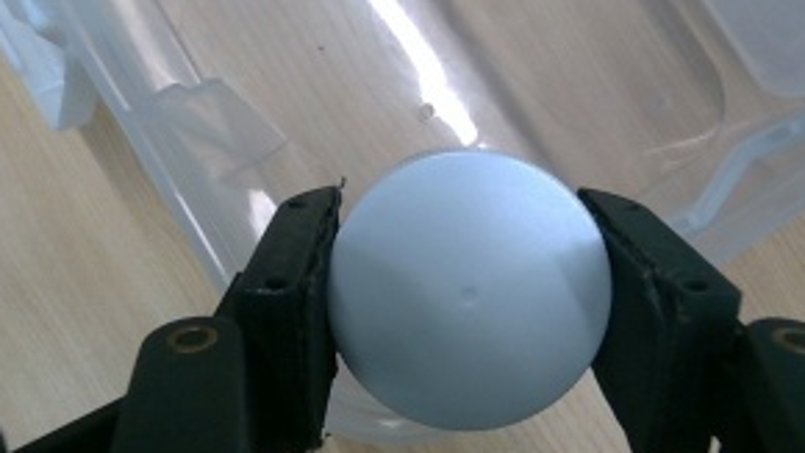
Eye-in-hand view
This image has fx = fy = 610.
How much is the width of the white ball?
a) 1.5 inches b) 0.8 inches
a
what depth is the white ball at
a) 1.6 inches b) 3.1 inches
b
